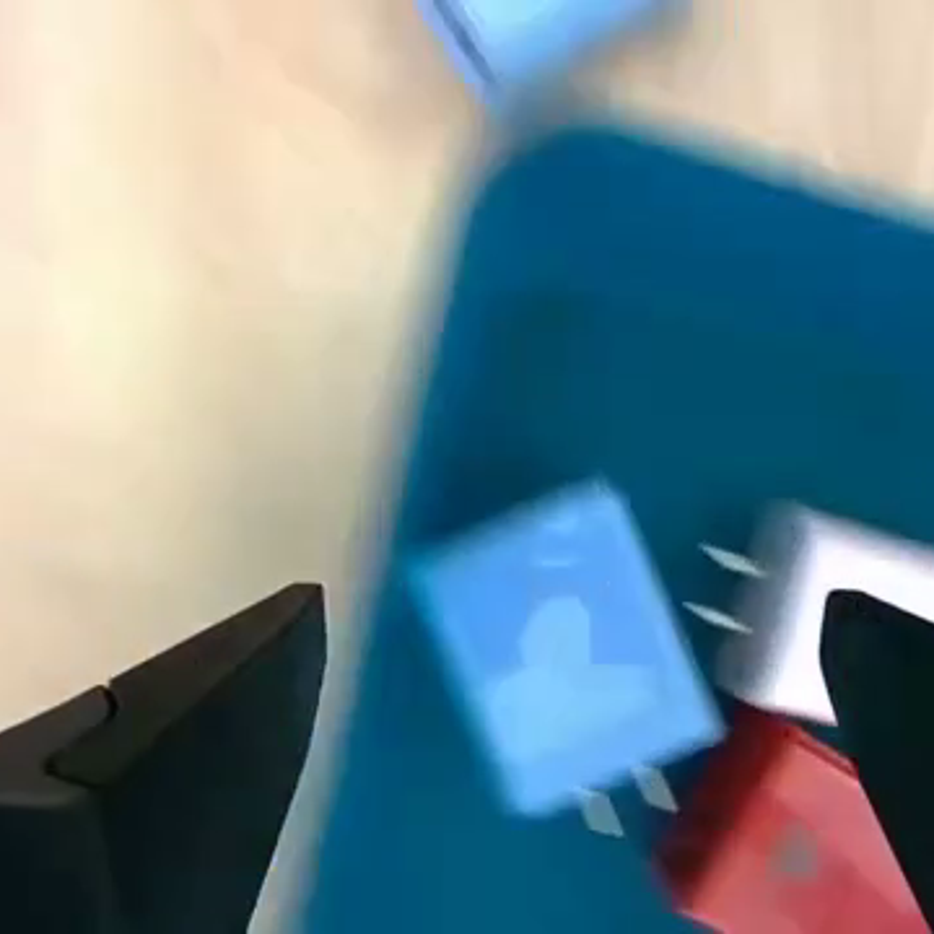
side-to-side offset of the light blue block @ (579,688) from fingertips
I need it in centimeters.
0.7 right
Could you tell me the side and height adjustment to line the gripper up with the red charger block @ (777,860)? I need it in centimeters.
5.0 right; 8.2 down
Distance from the jaw tips to the light blue block @ (579,688) along the approach axis? I need it in centimeters.
4.7
